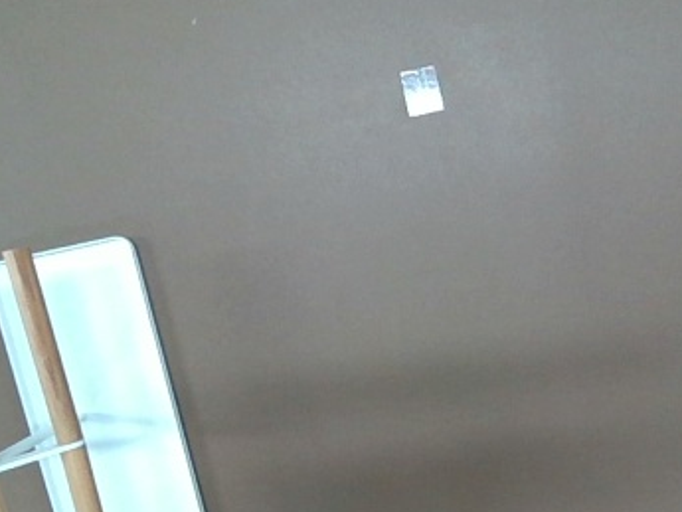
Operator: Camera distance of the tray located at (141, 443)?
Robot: 22.1in
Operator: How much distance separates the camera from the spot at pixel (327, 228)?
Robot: 21.3in
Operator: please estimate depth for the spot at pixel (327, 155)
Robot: 21.2in
